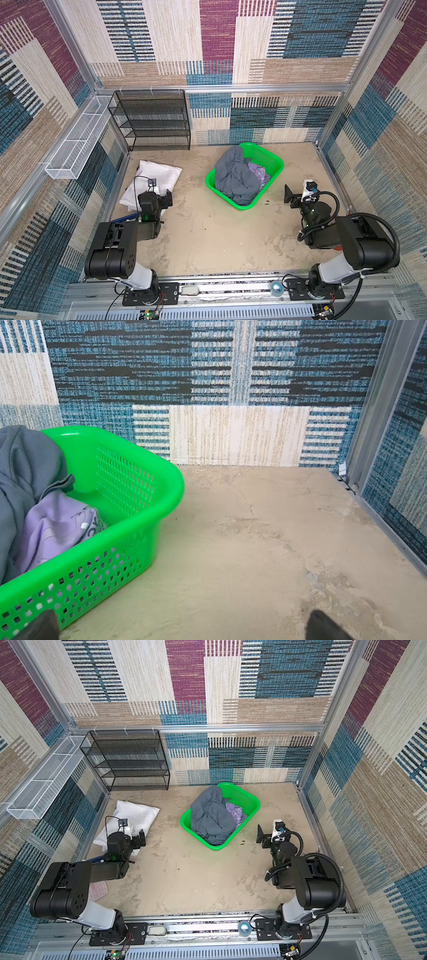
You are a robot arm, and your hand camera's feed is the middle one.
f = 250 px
* **camera range to the lavender t-shirt at (52,529):** 24.8 centimeters
* **the lavender t-shirt at (52,529) lateral offset:** left: 12.5 centimeters
